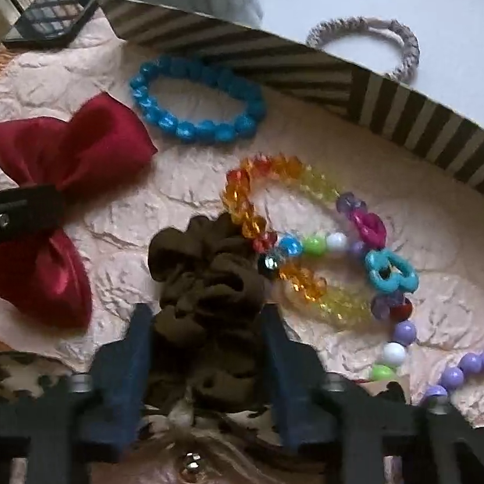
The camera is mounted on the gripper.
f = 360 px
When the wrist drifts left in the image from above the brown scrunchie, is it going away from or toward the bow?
toward
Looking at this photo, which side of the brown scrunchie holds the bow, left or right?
left
